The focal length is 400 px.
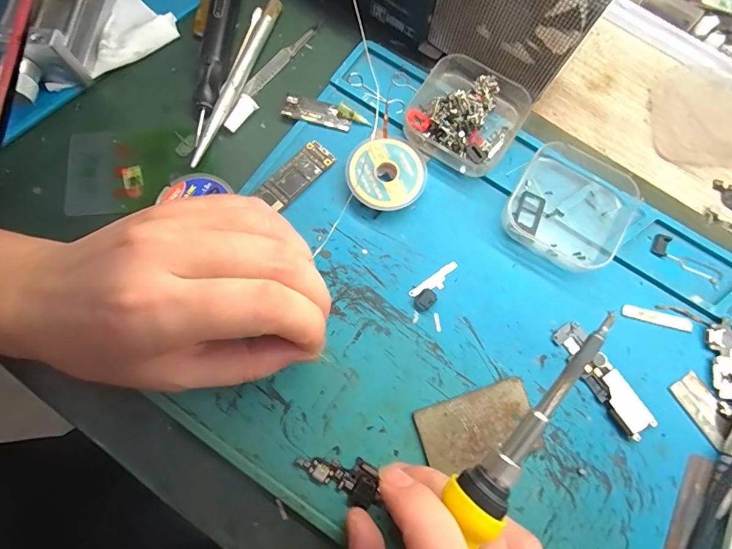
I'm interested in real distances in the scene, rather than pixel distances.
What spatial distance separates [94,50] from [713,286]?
393 mm

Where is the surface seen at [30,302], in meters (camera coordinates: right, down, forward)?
(-0.133, 0.011, 0.159)

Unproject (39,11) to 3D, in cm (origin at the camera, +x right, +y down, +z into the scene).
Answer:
(-19.7, -15.9, 24.1)

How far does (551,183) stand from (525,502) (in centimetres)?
17.6

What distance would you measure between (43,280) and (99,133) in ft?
0.403

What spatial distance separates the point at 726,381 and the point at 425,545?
197mm

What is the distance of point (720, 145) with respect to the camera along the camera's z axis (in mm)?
258

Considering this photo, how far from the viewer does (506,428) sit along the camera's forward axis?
0.677 ft

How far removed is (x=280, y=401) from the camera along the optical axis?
0.685 feet

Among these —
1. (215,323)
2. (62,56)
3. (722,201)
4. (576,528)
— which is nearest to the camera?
(215,323)

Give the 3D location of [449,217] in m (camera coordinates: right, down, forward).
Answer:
(0.049, -0.034, 0.235)

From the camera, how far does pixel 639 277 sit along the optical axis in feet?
0.757

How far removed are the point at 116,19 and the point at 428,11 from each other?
0.197m

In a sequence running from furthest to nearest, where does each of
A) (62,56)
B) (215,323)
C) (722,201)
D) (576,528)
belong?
(722,201) > (62,56) > (576,528) > (215,323)

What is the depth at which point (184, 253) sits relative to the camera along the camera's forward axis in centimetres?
14.2

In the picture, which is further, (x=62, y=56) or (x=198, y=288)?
(x=62, y=56)

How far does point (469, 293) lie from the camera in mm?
225

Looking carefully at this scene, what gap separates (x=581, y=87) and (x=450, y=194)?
0.404ft

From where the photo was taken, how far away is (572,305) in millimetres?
224

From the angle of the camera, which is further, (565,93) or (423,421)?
(565,93)

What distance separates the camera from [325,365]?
0.214m

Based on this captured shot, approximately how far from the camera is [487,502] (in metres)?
0.143

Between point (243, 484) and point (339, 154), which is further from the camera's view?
point (339, 154)
